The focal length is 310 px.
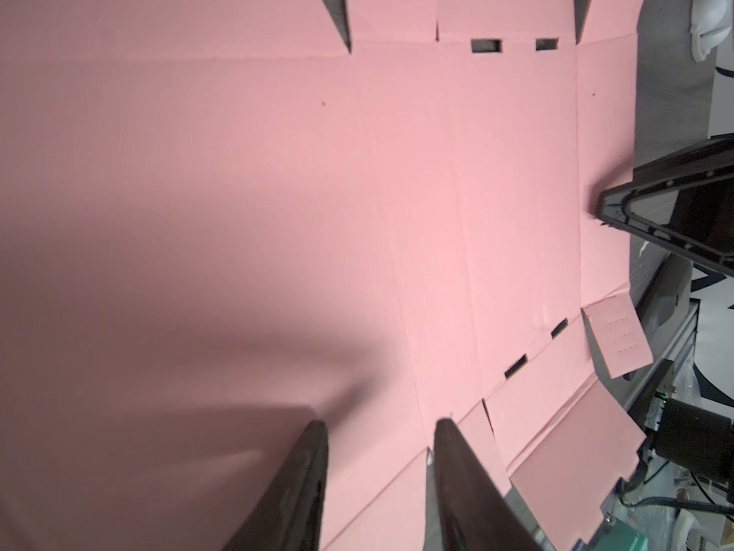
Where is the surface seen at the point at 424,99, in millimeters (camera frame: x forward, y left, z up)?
(103, -20, 56)

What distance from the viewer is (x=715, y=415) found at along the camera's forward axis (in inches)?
12.33

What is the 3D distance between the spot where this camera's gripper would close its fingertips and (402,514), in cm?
5.4

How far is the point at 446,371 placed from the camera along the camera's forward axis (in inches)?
5.14

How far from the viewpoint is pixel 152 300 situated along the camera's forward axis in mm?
69

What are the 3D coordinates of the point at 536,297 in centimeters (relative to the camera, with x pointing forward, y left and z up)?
(16.4, -9.2, -1.1)

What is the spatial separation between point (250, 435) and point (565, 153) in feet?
0.613

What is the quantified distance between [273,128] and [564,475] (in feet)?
0.769

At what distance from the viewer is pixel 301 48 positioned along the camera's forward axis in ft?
0.258

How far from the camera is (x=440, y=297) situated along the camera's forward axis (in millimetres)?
122

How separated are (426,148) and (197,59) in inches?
2.78

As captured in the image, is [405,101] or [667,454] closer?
[405,101]

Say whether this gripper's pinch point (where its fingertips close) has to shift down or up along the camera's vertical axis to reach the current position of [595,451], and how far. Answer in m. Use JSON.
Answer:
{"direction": "down", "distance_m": 0.061}

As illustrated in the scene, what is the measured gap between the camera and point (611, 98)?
18.0cm

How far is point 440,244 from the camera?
0.385ft

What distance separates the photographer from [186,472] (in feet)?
0.255

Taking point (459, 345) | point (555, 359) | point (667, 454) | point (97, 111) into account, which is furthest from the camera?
point (667, 454)

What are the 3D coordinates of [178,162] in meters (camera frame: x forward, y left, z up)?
(0.068, 0.041, 0.023)

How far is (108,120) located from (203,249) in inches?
1.13

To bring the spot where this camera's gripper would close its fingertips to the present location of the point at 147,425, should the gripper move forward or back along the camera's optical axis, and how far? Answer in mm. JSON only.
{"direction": "back", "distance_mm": 25}

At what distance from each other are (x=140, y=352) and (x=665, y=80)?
42.7cm

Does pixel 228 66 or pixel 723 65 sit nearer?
pixel 228 66

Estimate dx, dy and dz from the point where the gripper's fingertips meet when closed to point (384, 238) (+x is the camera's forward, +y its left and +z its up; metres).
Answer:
(0.006, -0.003, 0.059)

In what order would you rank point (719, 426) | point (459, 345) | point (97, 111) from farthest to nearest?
point (719, 426) → point (459, 345) → point (97, 111)

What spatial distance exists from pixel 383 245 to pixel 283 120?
4.5cm

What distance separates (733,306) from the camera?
1.593 feet

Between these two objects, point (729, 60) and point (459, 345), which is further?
point (729, 60)
